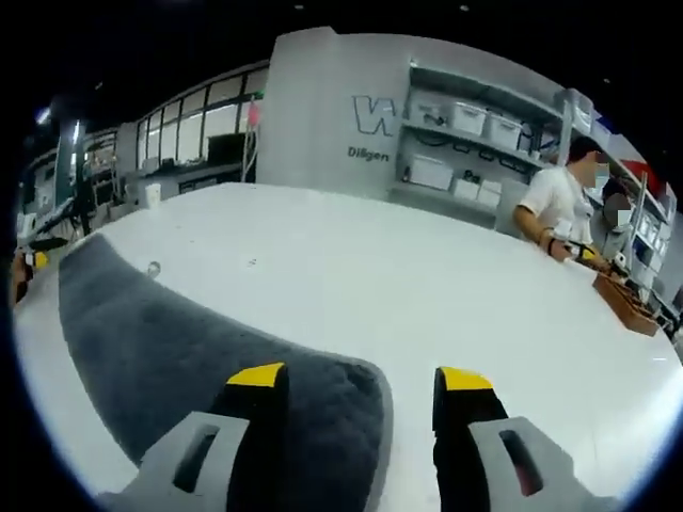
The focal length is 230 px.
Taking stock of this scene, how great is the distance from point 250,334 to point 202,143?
474.0 cm

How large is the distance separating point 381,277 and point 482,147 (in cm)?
217.3

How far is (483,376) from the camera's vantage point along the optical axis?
0.18m

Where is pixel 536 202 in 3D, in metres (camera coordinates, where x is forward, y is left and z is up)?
(0.749, -0.833, 0.287)

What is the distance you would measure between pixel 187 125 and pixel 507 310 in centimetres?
548.7

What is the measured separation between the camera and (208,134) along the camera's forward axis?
3.07 meters

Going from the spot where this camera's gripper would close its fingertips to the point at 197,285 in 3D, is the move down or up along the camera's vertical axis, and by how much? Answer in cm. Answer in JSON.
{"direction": "up", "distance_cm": 2.8}

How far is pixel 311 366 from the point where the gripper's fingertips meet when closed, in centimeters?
7.2

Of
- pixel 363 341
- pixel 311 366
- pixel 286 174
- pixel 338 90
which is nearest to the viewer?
pixel 311 366

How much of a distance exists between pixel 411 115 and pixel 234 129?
303.3 centimetres

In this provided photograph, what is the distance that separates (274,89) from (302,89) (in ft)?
1.18

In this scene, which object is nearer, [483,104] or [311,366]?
[311,366]

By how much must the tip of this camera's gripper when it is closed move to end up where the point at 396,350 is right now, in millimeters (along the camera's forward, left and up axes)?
(86, -32, -31)

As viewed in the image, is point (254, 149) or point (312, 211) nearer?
point (312, 211)

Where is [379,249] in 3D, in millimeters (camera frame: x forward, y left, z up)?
(431, -50, 31)

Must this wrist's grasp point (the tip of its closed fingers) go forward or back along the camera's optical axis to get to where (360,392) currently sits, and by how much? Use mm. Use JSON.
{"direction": "forward", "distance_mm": 28}

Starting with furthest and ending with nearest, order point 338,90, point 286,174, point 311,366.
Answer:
point 286,174 > point 338,90 > point 311,366

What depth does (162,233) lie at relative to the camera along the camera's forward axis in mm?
385

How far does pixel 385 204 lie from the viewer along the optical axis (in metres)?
0.81

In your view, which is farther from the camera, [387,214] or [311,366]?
[387,214]

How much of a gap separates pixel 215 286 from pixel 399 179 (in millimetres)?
2134

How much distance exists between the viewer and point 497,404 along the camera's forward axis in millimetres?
63

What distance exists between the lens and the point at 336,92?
201.4 cm

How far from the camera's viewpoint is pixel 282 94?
6.700 ft

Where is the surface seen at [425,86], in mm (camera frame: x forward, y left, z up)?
(1719, -750, 1856)

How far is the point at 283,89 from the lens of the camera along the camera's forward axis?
2.01 metres

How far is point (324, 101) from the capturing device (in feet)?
6.84
